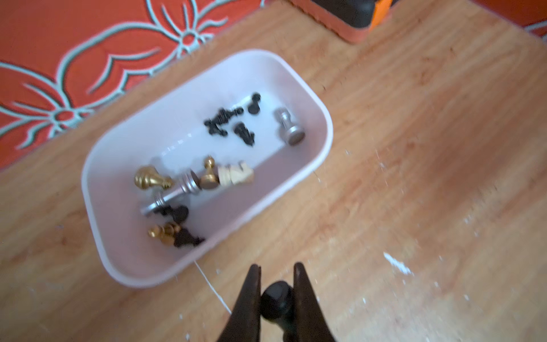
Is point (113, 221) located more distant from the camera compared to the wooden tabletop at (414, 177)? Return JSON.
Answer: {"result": false}
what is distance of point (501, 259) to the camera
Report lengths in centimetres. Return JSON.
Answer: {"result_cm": 19.6}
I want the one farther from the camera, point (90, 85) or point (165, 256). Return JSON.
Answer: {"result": "point (90, 85)"}
